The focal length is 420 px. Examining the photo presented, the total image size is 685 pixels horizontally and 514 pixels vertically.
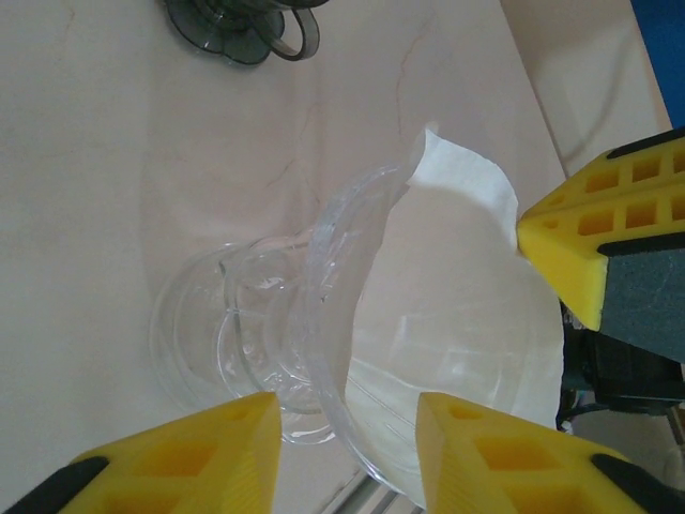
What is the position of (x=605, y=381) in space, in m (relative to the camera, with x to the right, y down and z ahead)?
(0.233, 0.111, 0.370)

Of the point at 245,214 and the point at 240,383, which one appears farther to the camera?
the point at 245,214

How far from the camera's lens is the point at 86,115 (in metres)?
0.237

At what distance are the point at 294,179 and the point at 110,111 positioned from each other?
0.416 ft

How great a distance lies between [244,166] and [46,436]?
191 millimetres

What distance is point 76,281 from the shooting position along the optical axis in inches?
8.68

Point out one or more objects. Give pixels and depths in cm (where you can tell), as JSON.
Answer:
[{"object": "clear dripper", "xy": [310, 320]}, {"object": "coffee filter", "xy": [460, 311], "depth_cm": 15.7}, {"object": "grey dripper", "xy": [240, 28], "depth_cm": 29.3}]

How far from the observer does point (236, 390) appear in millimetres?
262

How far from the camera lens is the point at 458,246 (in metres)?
0.151

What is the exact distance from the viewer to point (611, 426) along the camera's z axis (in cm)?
57.3

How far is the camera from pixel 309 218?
320mm

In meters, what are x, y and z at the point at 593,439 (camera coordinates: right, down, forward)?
(0.324, 0.237, 0.540)

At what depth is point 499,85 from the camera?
0.541 m

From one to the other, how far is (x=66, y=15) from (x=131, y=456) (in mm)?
275

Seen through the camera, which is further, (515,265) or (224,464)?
(515,265)

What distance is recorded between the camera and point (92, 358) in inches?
8.62

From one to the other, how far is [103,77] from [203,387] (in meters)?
0.193

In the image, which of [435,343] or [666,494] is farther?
[435,343]
